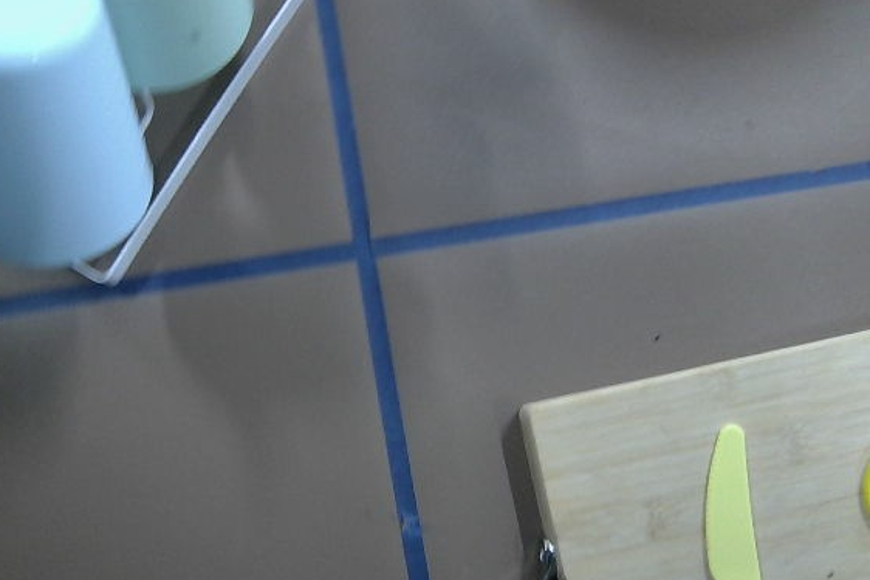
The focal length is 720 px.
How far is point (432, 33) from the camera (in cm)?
36.8
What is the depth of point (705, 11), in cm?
37.4
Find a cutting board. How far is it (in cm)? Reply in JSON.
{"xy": [619, 455], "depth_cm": 33.4}
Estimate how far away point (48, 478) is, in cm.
33.9
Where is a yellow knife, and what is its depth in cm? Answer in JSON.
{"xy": [731, 540], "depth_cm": 32.9}
